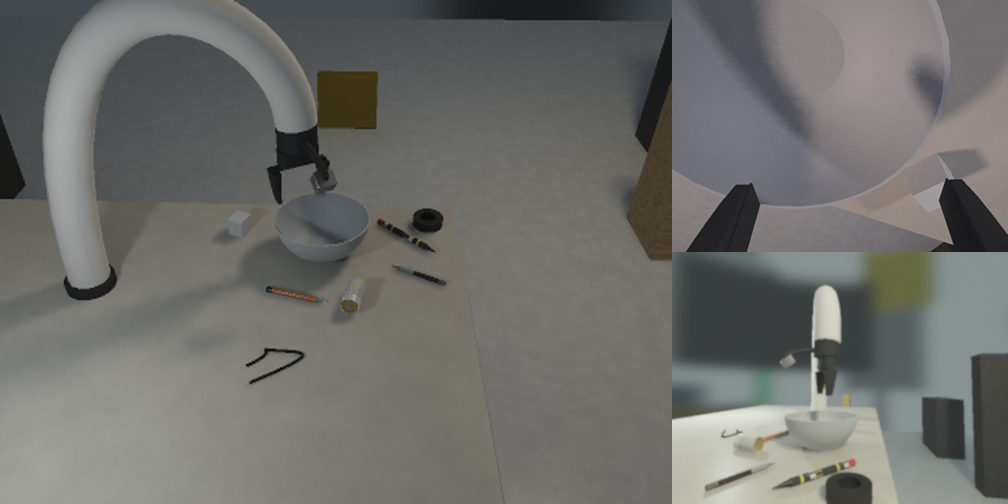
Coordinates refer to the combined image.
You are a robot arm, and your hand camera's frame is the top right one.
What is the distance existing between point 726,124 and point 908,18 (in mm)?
152

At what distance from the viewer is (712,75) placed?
0.196 m

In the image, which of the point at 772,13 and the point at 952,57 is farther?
the point at 952,57

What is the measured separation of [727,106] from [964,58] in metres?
0.190

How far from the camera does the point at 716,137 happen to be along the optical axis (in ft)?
0.659

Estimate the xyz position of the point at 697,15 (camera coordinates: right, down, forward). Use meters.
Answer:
(-0.089, -0.069, 0.169)

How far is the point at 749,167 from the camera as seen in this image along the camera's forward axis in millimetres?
207

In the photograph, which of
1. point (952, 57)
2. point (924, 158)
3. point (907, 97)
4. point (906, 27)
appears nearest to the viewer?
point (906, 27)

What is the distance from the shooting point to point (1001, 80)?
0.216 meters

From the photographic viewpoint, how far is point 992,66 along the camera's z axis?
20.9 centimetres

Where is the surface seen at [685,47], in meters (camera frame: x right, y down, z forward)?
(-0.100, -0.051, 0.175)

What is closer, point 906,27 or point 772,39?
point 906,27

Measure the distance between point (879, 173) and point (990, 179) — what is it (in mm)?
176

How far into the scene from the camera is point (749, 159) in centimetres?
21.0

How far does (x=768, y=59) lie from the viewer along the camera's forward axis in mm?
202

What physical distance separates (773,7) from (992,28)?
158 millimetres

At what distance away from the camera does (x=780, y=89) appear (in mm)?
217
